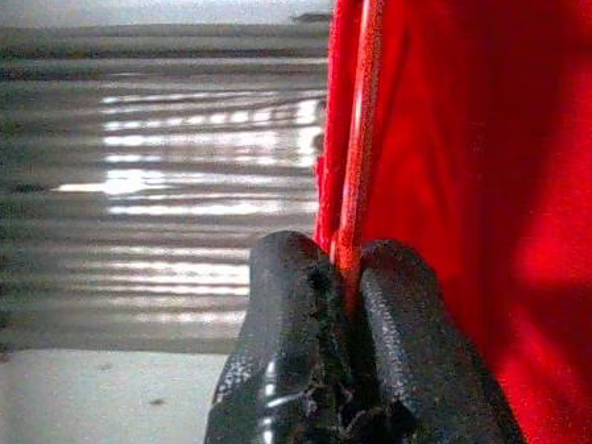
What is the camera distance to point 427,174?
0.165 m

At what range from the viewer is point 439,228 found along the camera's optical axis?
0.552 feet

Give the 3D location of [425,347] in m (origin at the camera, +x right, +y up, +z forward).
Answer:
(0.016, -0.016, 0.066)

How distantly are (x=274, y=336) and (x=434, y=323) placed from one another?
0.072 feet

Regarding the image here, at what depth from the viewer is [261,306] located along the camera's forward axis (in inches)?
2.81

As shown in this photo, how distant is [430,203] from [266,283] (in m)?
0.105

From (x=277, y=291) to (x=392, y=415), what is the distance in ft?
0.072

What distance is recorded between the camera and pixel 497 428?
0.060 m

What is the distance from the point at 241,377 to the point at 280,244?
0.079 ft

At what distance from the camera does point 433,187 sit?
16.5 cm

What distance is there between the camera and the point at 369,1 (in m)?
0.079

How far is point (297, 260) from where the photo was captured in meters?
0.078

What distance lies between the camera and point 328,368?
63 millimetres

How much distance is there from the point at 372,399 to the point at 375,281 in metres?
0.018

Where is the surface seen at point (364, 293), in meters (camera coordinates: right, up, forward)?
(0.010, -0.011, 0.078)

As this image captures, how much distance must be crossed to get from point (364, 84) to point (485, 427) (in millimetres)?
51

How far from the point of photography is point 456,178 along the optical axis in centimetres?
16.5

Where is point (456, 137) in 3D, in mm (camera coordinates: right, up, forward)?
(50, 26, 161)
